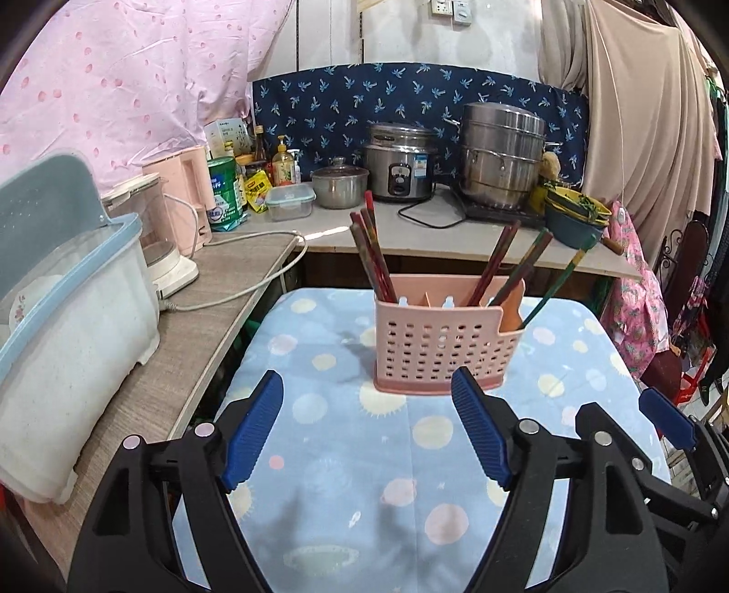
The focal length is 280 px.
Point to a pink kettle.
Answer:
(182,196)

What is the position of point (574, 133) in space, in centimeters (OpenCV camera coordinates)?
(86.0, -66.8, 76.5)

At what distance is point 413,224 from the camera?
74.8cm

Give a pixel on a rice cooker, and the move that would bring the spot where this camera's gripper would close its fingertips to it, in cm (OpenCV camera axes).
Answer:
[400, 167], offset (10.9, -43.3, 67.1)

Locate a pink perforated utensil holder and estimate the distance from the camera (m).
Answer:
(440,349), 0.309 m

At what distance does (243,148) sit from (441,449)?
1182 mm

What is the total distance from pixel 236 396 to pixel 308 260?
50.7 centimetres

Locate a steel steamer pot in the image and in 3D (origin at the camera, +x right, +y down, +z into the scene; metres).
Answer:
(500, 154), at (0.382, -0.397, 0.652)

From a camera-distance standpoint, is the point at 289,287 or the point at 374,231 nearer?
the point at 374,231

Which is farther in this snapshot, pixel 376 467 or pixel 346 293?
pixel 346 293

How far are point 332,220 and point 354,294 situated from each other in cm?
31.8

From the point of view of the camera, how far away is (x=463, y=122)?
2.333 ft

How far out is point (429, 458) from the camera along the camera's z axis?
279 mm

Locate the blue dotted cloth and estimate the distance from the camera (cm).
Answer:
(365, 456), 28.5 cm

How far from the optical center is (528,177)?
690 mm

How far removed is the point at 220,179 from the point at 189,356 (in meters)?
0.530

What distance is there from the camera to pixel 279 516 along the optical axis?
0.220m

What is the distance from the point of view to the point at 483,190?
0.755 metres

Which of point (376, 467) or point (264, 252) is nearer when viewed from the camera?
point (376, 467)

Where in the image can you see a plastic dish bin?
(68, 329)

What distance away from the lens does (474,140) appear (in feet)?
2.279

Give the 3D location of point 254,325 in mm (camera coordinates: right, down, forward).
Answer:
(-227, 60, 536)

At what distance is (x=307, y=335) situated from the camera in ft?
1.486
